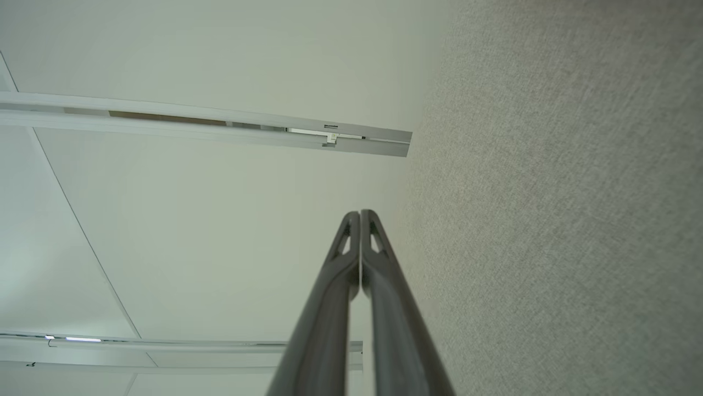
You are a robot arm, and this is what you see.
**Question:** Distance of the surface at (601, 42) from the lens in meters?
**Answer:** 0.134 m

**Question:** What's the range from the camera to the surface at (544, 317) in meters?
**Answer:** 0.158 m

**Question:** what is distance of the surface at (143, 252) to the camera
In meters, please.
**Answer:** 0.922 m

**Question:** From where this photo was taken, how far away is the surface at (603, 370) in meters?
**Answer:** 0.125 m

